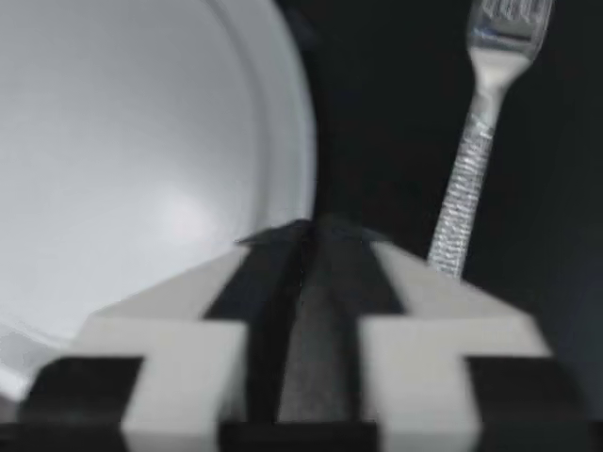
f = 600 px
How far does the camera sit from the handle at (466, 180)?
9.7 in from the camera.
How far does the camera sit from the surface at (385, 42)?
9.8 in from the camera.
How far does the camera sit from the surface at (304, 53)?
10.2 in from the camera.
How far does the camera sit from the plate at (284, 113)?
10.3 in from the camera.
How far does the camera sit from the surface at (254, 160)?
10.8 in from the camera.
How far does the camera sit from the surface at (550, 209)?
9.4 in from the camera.
